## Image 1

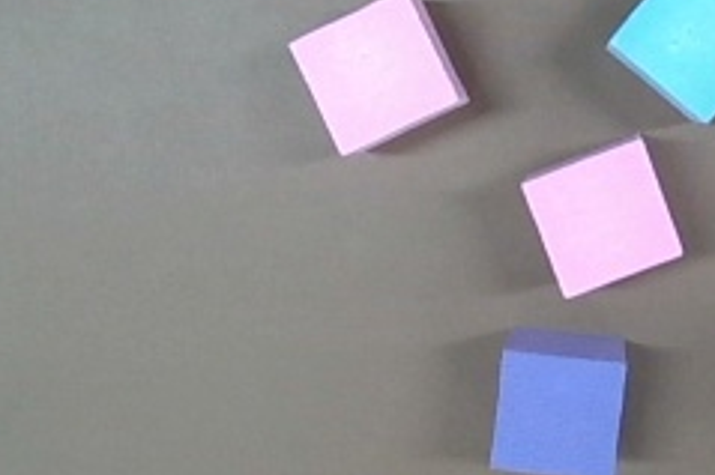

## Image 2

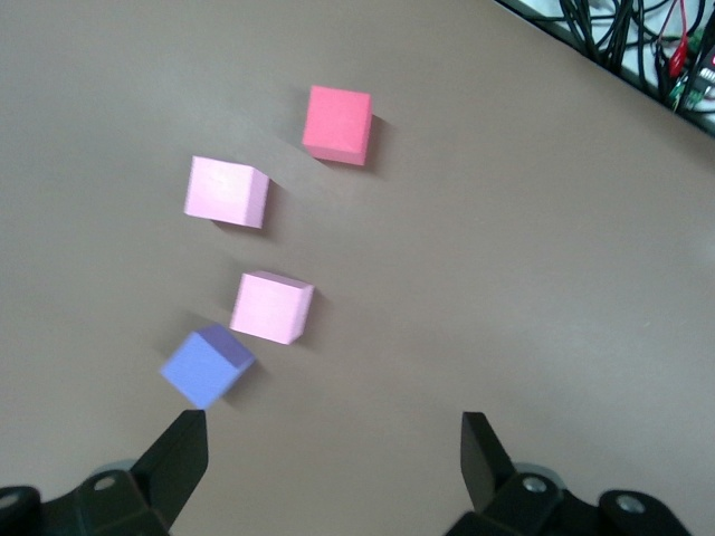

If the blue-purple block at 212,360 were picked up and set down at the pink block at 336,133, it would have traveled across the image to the right.
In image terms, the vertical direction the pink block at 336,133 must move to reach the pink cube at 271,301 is down.
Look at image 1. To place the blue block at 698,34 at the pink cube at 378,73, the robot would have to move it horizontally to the left in the image.
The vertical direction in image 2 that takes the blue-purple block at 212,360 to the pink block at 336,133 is up.
